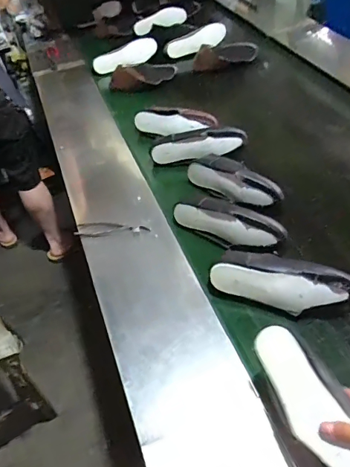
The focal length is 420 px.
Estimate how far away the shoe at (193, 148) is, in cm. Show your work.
Opposite edges: (150, 153), (247, 135)
True size across the view ≈ 28.8 cm
Apparent size = √((247 − 150)² + (153 − 135)²) = 99 px
Distance = focal length × true size / apparent size = 420 × 28.8 / 99 = 122.2 cm
